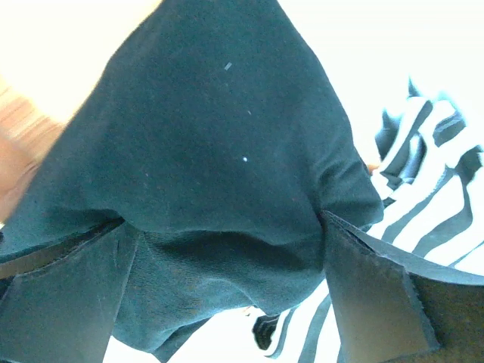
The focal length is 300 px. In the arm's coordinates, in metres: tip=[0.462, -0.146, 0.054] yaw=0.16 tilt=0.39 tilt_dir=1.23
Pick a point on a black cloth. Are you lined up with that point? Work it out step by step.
Black cloth: at (209, 139)
Spot straight below the gripper: (227, 218)
Gap right in the picture ~ -0.007 m
Gap up in the picture ~ 0.045 m
Picture right, in the arm's axes = (cos(yaw), sin(yaw)) = (cos(0.16), sin(0.16)) = (0.987, 0.159)
Picture up, in the arm's axes = (-sin(yaw), cos(yaw)) = (-0.159, 0.987)
Move = gap right * picture right + gap up * picture up = -0.007 * (0.987, 0.159) + 0.045 * (-0.159, 0.987) = (-0.014, 0.043) m
Goal = tip + move = (0.462, -0.146) + (-0.014, 0.043) = (0.448, -0.103) m
Length of the move = sqrt((-0.014)**2 + 0.043**2) = 0.045 m
Lined up (within 0.02 m)? 0.045 >= 0.02, so no
